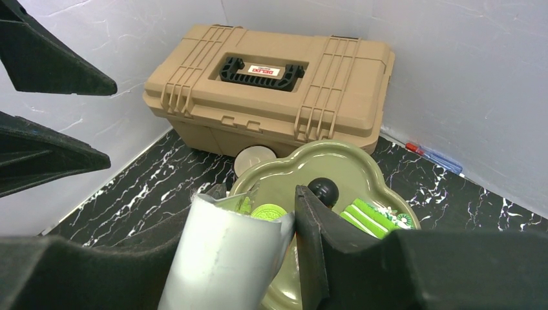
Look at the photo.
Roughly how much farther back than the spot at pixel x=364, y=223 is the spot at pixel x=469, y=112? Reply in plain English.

234 millimetres behind.

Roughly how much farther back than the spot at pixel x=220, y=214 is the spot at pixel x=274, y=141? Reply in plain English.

438 millimetres behind.

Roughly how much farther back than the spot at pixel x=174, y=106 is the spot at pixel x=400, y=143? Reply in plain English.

117 millimetres behind.

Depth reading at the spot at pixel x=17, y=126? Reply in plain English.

I'd estimate 157 millimetres.

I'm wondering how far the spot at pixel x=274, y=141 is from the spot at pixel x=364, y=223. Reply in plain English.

Estimated: 277 millimetres.

